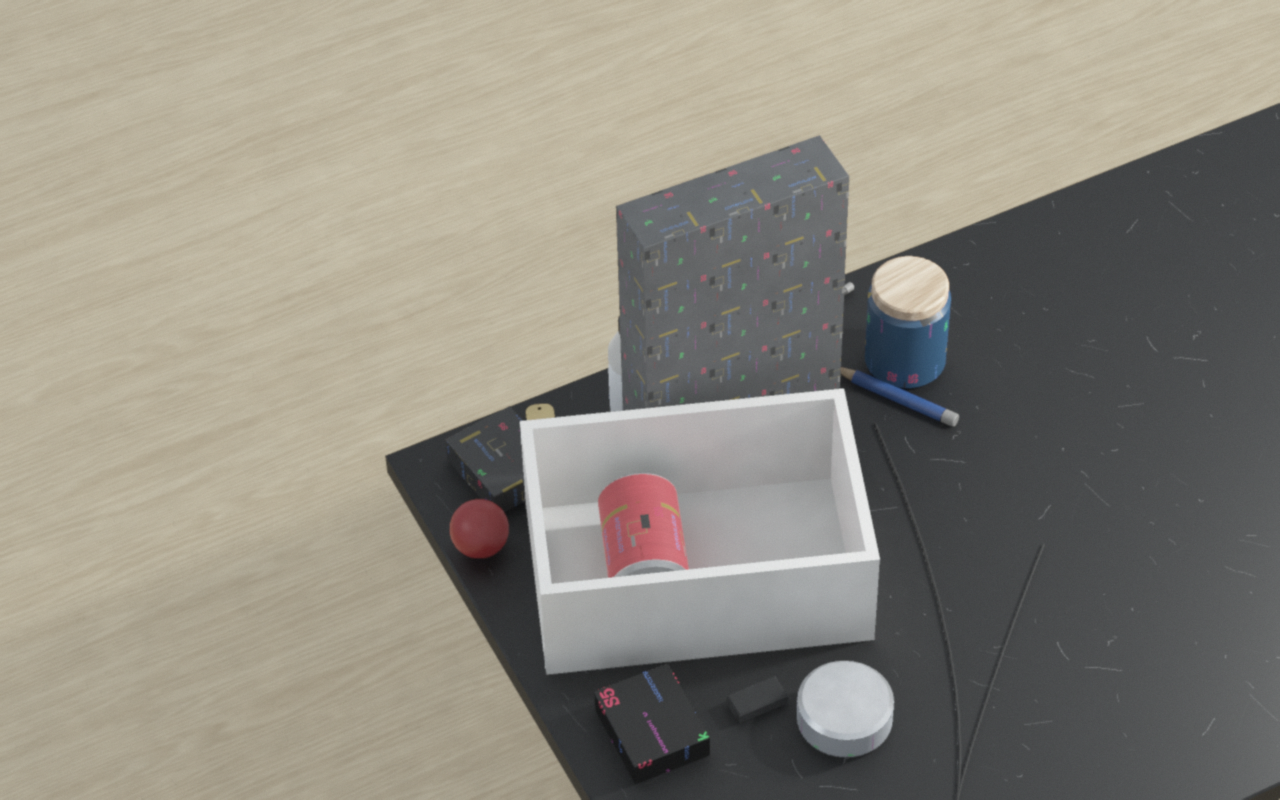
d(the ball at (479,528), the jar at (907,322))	0.5 m
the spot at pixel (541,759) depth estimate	3.6 m
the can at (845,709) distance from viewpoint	2.7 m
